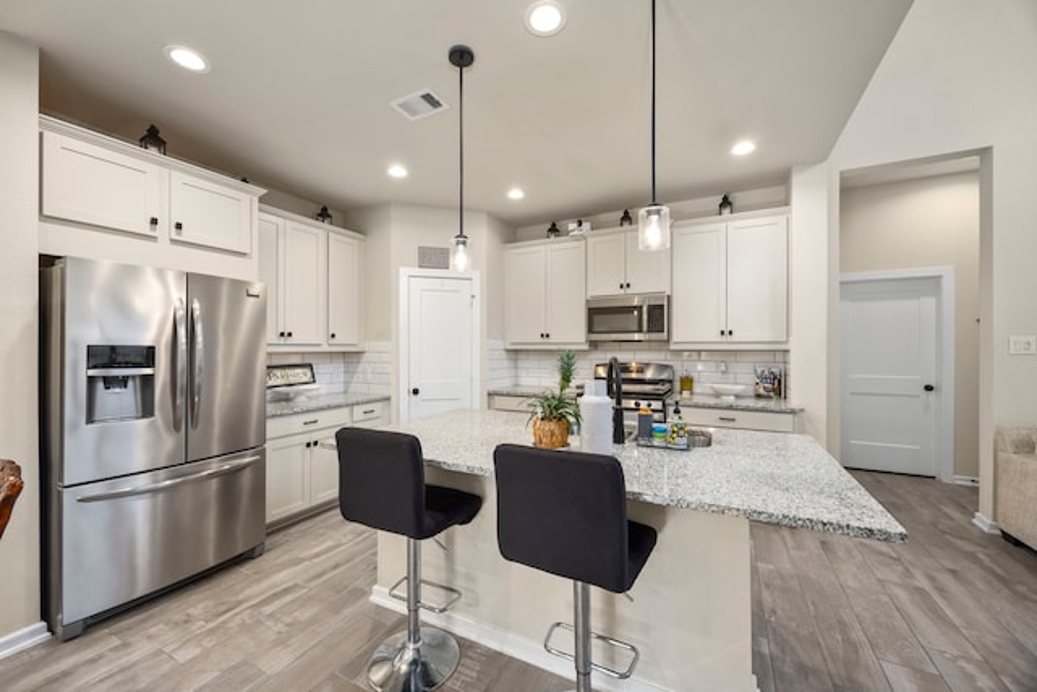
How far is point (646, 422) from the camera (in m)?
1.804
